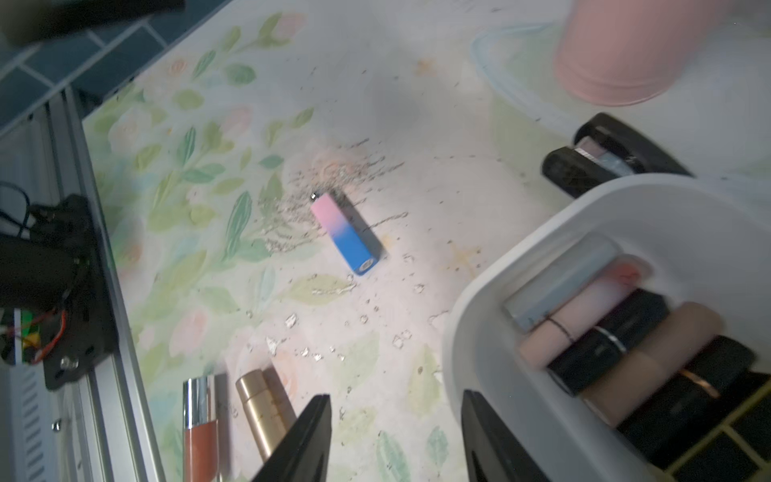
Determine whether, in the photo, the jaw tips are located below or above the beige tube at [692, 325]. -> below
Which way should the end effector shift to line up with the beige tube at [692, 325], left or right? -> right
